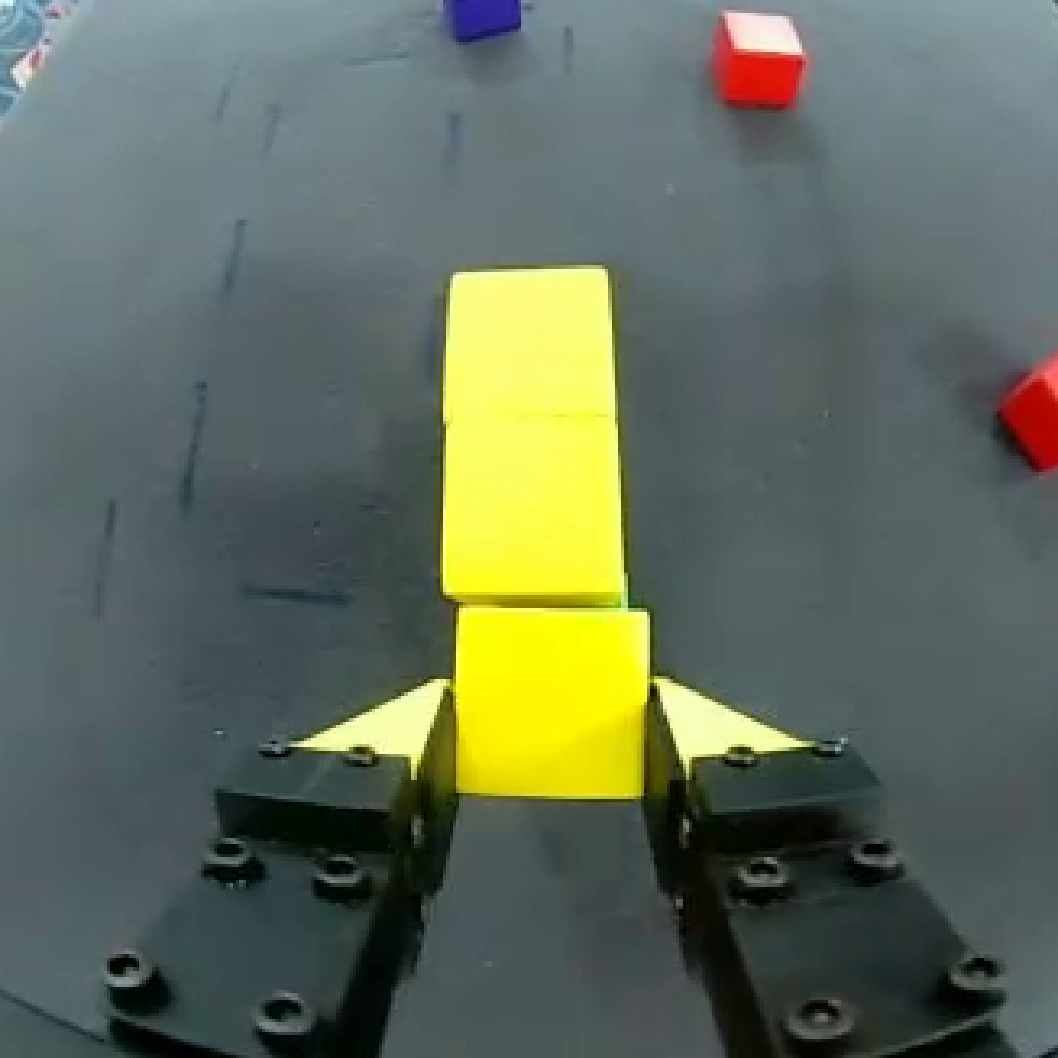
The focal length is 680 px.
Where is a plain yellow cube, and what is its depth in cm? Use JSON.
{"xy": [529, 334], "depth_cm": 12.4}
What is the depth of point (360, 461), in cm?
21.2
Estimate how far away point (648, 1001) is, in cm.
15.2
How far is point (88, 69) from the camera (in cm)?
29.7
